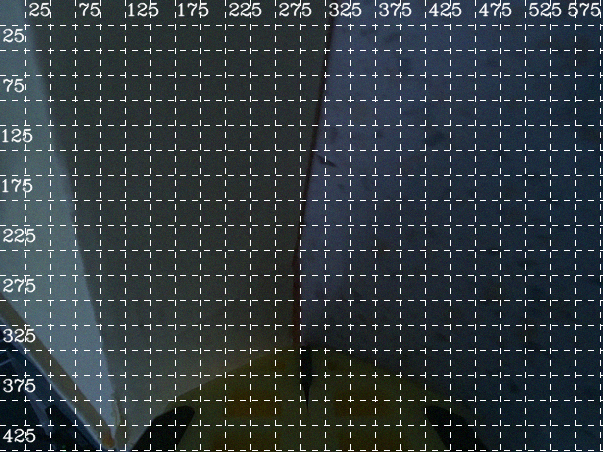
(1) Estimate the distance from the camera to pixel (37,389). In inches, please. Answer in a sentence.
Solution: In camera coordinates, pixel (37,389) has a depth of 19.7 in.
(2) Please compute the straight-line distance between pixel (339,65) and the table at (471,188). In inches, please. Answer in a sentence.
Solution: The real-world distance between pixel (339,65) and the table at (471,188) is approximately 1.2 in.
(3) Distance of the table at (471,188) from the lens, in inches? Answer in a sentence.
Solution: The scene depth at the table at (471,188) is 2.2 in.
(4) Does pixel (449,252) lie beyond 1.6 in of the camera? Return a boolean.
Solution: True
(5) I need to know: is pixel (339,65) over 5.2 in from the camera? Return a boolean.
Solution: False
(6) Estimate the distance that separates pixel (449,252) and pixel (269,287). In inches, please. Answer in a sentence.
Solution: From pixel (449,252) to pixel (269,287) it is 1.5 in.
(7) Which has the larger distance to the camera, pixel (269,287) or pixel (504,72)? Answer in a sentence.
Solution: In this photo, of pixel (269,287) and pixel (504,72), the more distant one is pixel (269,287).
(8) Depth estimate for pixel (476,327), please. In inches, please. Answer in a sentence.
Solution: Looking through the camera, pixel (476,327) is about 2.4 in away.
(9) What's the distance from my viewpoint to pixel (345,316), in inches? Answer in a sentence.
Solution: Pixel (345,316) has a depth from the camera of 3.2 in.
